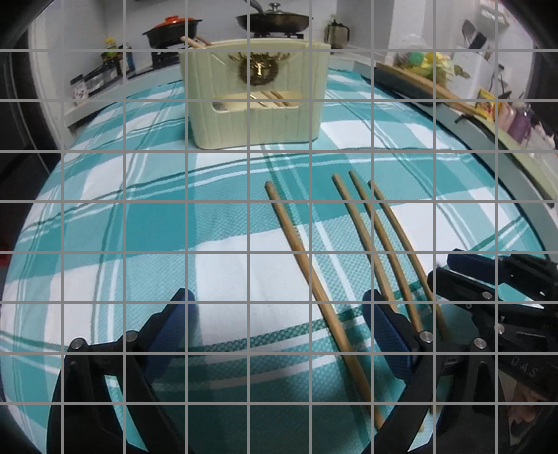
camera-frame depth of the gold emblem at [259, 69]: 159mm
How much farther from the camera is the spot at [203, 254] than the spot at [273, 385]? 51mm
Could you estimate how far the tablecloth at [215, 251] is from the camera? 152mm
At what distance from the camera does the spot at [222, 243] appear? 156mm
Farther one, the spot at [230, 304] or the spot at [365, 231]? The spot at [365, 231]
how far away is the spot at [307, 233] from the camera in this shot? 163mm
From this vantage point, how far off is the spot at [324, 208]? 179mm
